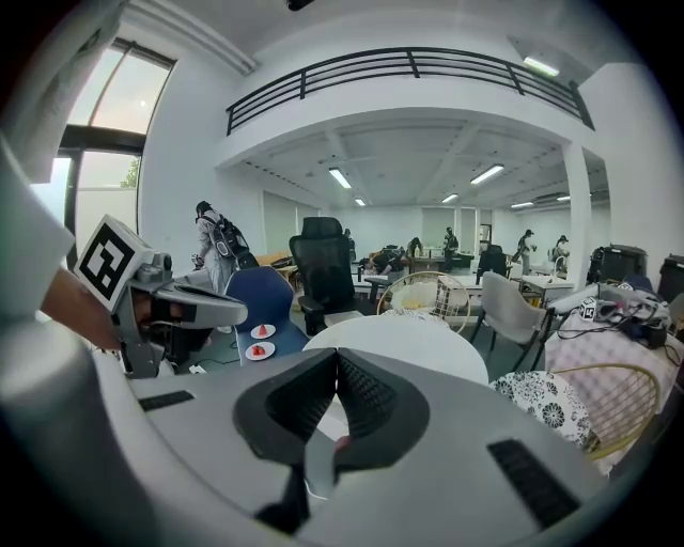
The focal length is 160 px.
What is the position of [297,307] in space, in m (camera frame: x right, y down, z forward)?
(-0.680, 0.573, 2.490)

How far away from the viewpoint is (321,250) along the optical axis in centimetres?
123.8

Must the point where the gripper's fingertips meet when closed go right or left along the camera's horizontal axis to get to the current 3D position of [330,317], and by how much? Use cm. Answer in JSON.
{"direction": "left", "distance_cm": 5.2}

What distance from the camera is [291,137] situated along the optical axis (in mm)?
1685

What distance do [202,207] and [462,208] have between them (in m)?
7.172

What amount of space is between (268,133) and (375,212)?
14.843ft

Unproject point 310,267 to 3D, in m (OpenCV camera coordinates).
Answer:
(-0.221, -0.026, 1.178)

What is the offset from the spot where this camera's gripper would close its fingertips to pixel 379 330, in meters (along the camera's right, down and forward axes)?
(0.148, 0.160, 0.442)

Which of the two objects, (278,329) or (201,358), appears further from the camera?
(201,358)

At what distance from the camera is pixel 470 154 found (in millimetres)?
2003

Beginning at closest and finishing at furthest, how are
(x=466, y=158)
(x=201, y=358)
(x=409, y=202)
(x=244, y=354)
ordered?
(x=244, y=354) → (x=201, y=358) → (x=466, y=158) → (x=409, y=202)

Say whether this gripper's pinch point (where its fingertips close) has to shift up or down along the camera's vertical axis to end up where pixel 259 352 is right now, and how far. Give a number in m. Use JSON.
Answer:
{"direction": "down", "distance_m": 0.357}

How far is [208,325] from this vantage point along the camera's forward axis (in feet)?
0.448

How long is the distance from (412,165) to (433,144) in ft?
2.771

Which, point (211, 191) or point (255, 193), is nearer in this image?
point (211, 191)

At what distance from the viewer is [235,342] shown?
1.473 metres

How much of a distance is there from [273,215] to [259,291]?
11.011ft

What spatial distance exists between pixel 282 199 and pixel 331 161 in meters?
1.798

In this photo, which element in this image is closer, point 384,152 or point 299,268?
point 299,268

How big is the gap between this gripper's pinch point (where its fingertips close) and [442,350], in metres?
0.461

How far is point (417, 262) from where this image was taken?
3632 millimetres

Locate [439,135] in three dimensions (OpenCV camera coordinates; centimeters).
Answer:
(153.0, -209.9, 181.3)

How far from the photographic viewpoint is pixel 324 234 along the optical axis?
1268mm

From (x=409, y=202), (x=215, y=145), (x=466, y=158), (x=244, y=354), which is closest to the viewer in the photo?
(x=244, y=354)

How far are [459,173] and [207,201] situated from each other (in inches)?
205.09

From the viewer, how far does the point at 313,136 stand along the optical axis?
2037mm

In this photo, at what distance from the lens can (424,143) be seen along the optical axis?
83.33 inches
